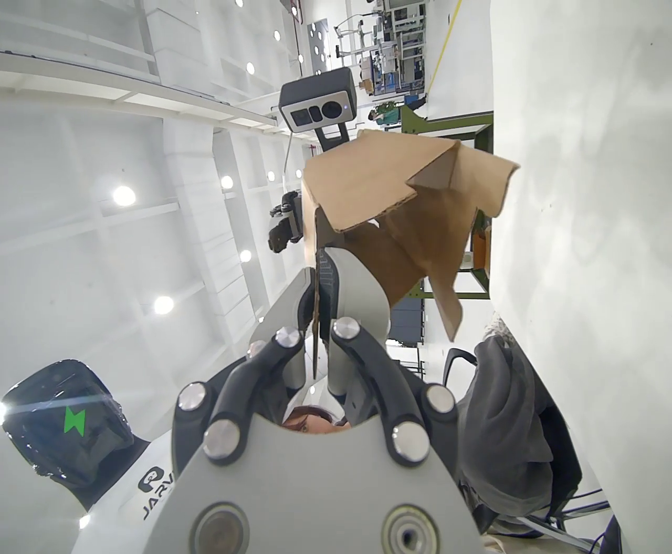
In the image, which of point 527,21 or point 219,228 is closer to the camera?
point 527,21

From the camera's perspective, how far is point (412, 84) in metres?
3.218

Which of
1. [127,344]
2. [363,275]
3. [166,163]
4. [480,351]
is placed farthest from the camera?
[166,163]

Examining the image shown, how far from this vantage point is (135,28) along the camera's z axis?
2.740 metres

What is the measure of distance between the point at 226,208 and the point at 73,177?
192.8 cm

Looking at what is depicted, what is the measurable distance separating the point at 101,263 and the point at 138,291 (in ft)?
1.728

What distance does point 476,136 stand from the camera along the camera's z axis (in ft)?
3.017

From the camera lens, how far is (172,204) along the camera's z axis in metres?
3.437

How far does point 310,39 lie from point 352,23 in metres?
1.242

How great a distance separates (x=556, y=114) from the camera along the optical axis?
10.45 inches

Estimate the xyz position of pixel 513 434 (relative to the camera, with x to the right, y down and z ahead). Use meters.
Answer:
(0.326, 0.315, 0.424)

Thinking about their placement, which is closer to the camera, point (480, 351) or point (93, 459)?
point (93, 459)

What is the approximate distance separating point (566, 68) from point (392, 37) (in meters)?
3.667

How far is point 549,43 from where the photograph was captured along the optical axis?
0.257 metres

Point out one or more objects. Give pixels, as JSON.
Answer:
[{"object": "carton", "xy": [367, 178]}]

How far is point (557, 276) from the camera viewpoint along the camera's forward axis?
0.293m

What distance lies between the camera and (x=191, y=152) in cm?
344.5

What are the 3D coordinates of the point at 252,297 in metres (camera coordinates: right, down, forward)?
(-1.495, 0.663, 4.588)
